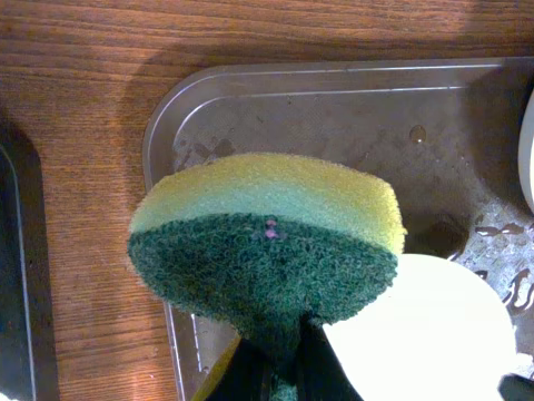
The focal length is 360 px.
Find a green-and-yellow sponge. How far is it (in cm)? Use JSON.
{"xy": [266, 241], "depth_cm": 6.6}
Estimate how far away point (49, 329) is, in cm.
20.7
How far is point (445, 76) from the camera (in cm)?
22.0
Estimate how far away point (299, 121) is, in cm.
21.2
